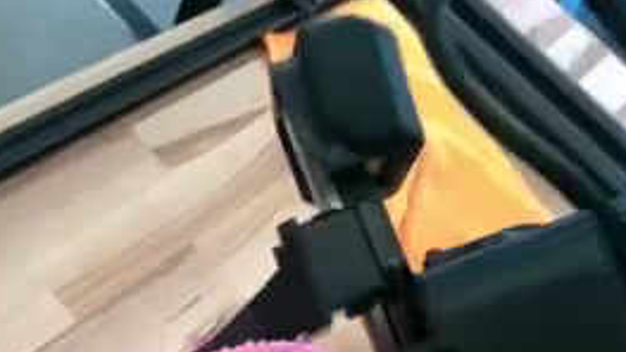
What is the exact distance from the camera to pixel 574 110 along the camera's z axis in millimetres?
708

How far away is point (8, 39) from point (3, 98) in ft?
0.562

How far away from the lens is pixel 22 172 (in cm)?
45.0

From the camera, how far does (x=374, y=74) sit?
0.197 m

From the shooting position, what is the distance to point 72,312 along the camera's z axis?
411mm

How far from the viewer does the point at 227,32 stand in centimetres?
58.6

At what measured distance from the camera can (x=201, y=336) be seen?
43.7cm

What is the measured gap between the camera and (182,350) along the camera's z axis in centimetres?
42.6

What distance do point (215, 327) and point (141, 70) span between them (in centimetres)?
18.7

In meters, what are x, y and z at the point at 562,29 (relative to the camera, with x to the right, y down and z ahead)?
(0.240, -0.139, 0.794)

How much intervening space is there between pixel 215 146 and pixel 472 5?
31.8 cm

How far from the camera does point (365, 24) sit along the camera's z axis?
0.661 feet

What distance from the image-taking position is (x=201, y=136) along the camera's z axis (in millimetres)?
528

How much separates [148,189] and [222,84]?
0.117 m

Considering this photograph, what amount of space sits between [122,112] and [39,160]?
71 mm

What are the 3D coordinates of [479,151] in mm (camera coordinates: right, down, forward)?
(122, -17, 592)

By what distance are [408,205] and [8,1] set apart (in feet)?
4.644

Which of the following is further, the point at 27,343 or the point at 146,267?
the point at 146,267

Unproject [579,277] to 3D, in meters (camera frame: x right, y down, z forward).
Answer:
(0.062, 0.024, 0.184)
